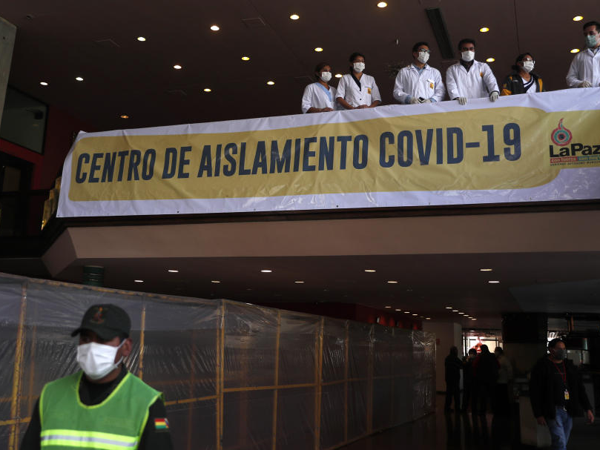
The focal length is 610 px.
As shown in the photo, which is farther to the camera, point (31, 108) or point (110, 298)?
point (31, 108)

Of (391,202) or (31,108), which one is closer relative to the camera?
(391,202)

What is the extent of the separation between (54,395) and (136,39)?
1075 cm

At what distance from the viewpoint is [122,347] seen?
2.55 meters

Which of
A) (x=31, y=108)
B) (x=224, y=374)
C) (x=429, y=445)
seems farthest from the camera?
(x=31, y=108)

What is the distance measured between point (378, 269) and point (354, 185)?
193 cm

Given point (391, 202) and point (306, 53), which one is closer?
point (391, 202)

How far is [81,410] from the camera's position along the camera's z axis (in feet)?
7.97

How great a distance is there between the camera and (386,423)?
45.3ft

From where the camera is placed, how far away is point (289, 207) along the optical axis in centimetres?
758

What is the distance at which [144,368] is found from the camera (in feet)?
18.9

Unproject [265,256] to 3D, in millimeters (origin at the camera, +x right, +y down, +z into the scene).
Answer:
(-437, 399, 7836)

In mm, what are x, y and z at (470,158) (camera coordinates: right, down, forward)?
(1966, -769, 7052)

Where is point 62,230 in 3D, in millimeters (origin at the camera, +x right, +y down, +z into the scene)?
(-3555, 89, 9162)

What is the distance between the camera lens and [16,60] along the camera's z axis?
13004mm

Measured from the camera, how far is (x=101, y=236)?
28.2 feet

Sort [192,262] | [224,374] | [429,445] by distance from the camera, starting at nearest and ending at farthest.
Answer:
[224,374]
[192,262]
[429,445]

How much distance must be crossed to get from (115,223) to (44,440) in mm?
6296

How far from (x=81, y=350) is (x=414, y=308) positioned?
1638cm

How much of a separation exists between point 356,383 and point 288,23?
6968mm

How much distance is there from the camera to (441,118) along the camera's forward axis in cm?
725

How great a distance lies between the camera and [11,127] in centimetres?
1411

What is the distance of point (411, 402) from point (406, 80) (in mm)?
10104
